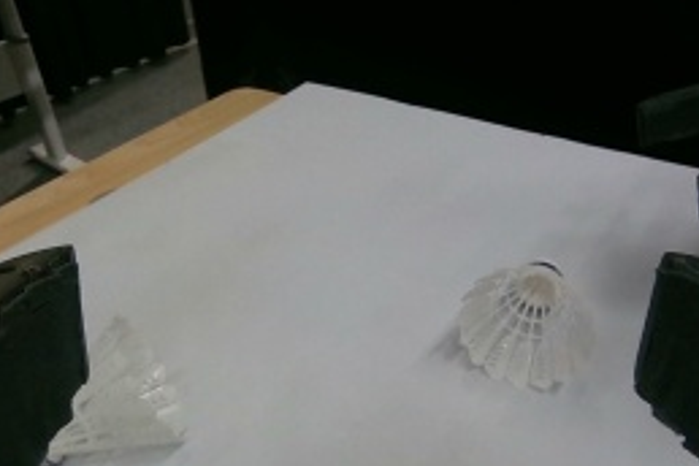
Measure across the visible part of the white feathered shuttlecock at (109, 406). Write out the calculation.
Real size ≈ 4.8 cm
Opposite edges: (98, 340), (117, 447)
Apparent size = √((117 − 98)² + (447 − 340)²) = 109 px
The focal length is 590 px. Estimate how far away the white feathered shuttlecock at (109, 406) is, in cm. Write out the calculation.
Distance from the camera = focal length × real size / apparent size = 590 × 4.8 / 109 = 26.0 cm
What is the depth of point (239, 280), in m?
0.374
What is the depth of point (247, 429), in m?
0.283
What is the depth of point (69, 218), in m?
0.446
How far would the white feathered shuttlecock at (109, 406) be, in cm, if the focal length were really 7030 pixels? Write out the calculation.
Distance from the camera = focal length × real size / apparent size = 7030 × 4.8 / 109 = 309.6 cm
